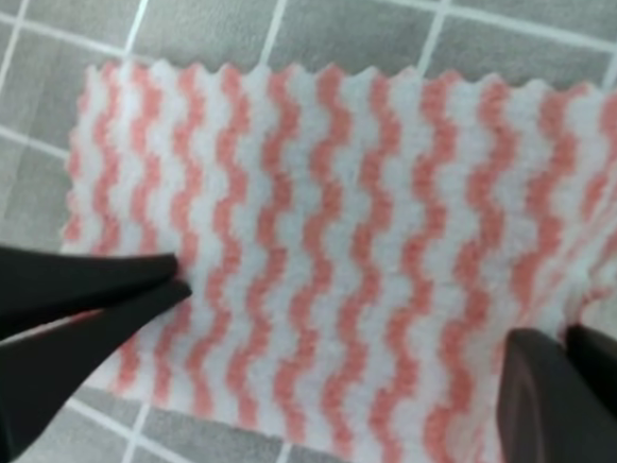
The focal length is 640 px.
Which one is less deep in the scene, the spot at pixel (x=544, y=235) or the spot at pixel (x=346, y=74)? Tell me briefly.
The closer one is the spot at pixel (x=544, y=235).

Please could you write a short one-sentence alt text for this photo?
Black gripper fingers reach over a pink and white cloth on a grey surface.

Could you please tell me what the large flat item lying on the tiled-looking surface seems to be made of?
Soft woven fabric

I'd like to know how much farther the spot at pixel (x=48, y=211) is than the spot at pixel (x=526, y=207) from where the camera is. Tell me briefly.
Roughly 7 cm.

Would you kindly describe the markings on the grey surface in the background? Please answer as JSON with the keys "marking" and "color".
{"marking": "grid lines", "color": "white"}

